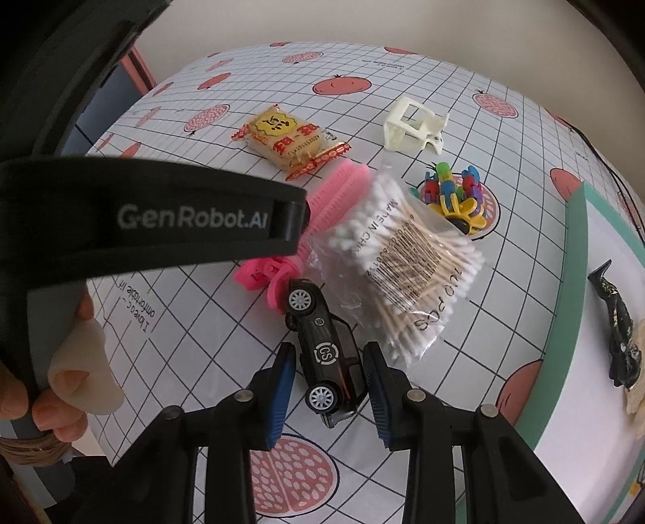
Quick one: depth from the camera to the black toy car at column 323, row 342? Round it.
11 centimetres from the camera.
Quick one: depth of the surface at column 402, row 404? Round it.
8 centimetres from the camera.
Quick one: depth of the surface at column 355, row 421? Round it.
12 centimetres from the camera.
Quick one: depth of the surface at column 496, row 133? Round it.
18 centimetres from the camera.
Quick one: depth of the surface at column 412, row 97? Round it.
21 centimetres from the camera.
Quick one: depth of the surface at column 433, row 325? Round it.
11 centimetres from the camera.
